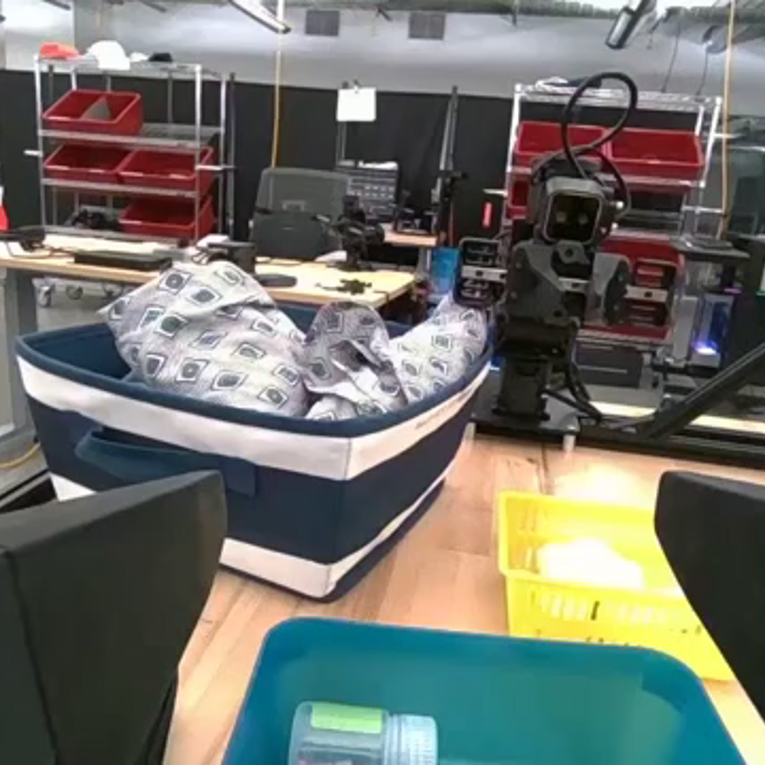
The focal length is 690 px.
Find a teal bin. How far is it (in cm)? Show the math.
Location: (468, 681)
Opposite edges: (249, 691), (704, 691)
Size in pixels = 704 - 249 = 455 px
Physical size ≈ 18.9 cm
Depth = focal length × physical size / size in pixels = 690 × 18.9 / 455 = 28.7 cm
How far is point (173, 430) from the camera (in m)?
0.410
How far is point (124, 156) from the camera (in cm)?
416.8
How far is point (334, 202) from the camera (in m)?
2.876
